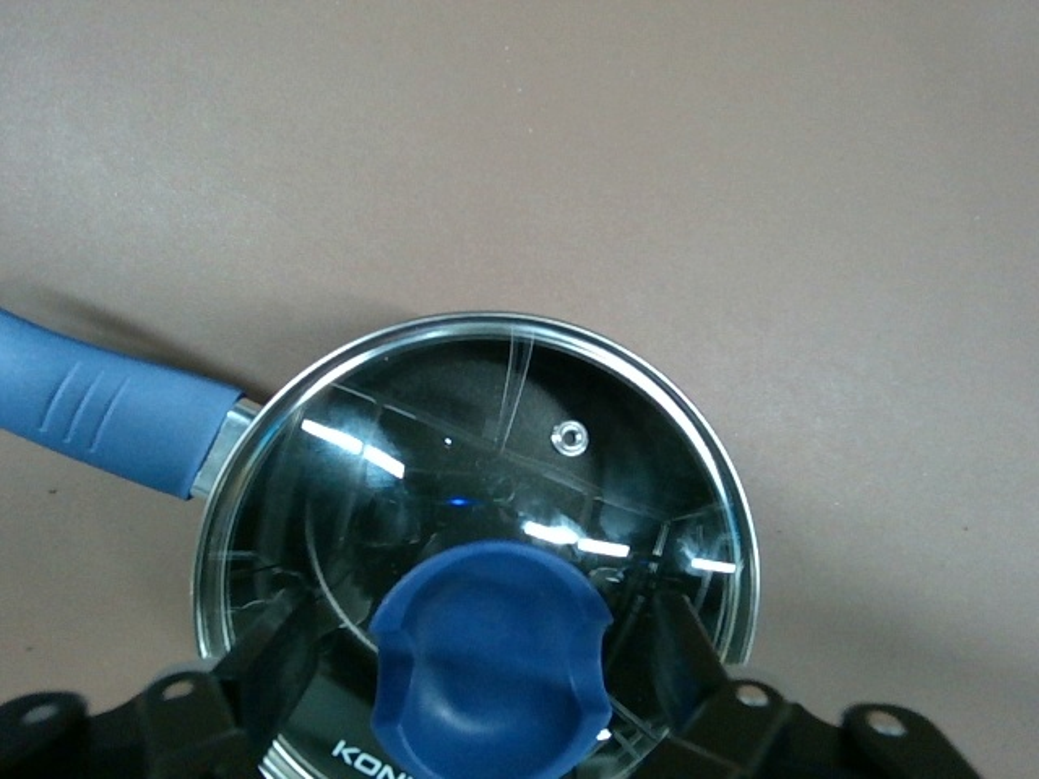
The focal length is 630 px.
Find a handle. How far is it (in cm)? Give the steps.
Location: (142, 421)
Endpoints: (84, 461), (120, 354)
Apparent size = √((120 − 84)² + (461 − 354)²) = 113 px
Real size ≈ 3.3 cm
Depth = focal length × real size ÷ apparent size = 630 × 3.3 ÷ 113 = 18.4 cm
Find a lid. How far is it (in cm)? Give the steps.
Location: (445, 434)
Endpoints: (200, 546), (754, 546)
Apparent size = 754 − 200 = 554 px
Real size ≈ 16.6 cm
Depth = focal length × real size ÷ apparent size = 630 × 16.6 ÷ 554 = 18.9 cm
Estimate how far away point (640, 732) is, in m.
0.203
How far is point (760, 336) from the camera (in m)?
0.283
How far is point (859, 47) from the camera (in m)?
0.280
